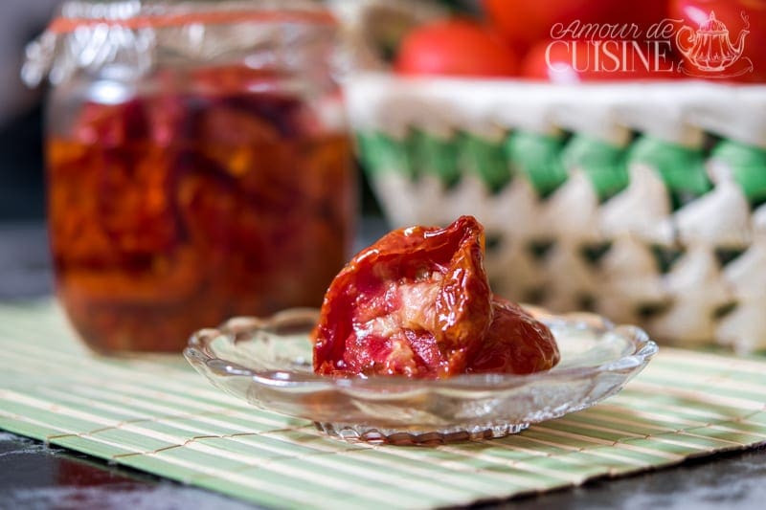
Q1. Which is at less depth: the spot at pixel <560, 82> or the glass dish at <417, 402>?
A1. Measured from the camera, the closer of the spot at pixel <560, 82> and the glass dish at <417, 402> is the glass dish at <417, 402>.

Q2. I want the one farther from the camera, the spot at pixel <733, 270> or the sun-dried tomato piece at <426, 312>.
A2. When the spot at pixel <733, 270> and the sun-dried tomato piece at <426, 312> are compared by camera distance, the farther is the spot at pixel <733, 270>.

Q3. Range to the spot at pixel <245, 93>? Round it.
A3. The distance from the camera to the spot at pixel <245, 93> comes out to 0.53 m.

